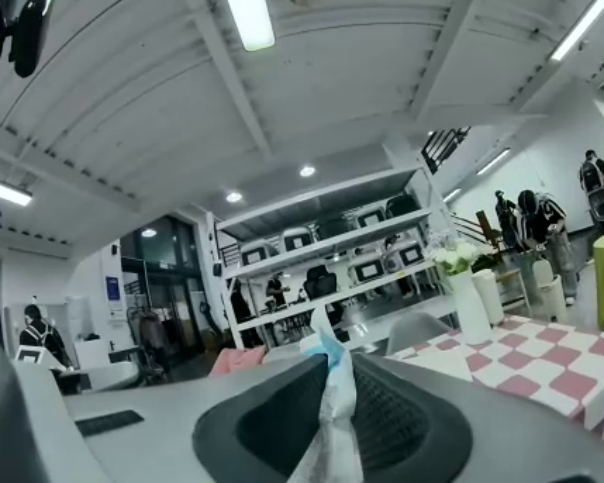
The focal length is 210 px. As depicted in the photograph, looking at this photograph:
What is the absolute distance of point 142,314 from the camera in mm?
4078

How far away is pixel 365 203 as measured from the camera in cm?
229.5

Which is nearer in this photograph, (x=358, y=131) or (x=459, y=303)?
(x=459, y=303)

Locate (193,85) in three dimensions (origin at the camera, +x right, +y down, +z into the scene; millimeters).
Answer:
(-964, -1323, 1534)

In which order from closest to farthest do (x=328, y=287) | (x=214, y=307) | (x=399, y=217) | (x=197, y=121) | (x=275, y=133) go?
(x=399, y=217) → (x=197, y=121) → (x=275, y=133) → (x=328, y=287) → (x=214, y=307)

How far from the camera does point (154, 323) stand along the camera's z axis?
13.854 feet

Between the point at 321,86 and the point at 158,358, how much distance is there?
569.7 cm

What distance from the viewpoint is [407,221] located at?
1709 mm

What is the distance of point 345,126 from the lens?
8.244 ft

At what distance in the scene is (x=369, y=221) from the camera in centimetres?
185.2

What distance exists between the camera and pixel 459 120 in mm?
2351

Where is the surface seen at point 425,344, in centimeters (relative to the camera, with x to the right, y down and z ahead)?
(46.2, 39.5, 66.9)

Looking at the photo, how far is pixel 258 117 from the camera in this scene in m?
2.129

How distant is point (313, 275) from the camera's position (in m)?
2.979

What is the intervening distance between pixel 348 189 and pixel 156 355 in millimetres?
5155

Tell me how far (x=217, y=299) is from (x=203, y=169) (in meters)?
5.460

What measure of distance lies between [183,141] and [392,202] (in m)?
2.274

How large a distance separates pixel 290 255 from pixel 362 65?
195.3 cm

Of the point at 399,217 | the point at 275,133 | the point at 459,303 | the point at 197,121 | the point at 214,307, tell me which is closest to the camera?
the point at 459,303

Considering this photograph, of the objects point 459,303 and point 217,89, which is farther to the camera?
point 217,89

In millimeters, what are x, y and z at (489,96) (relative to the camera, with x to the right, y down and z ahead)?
(2723, -2279, 2102)

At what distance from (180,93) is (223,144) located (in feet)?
2.638

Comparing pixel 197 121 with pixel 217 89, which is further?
pixel 197 121
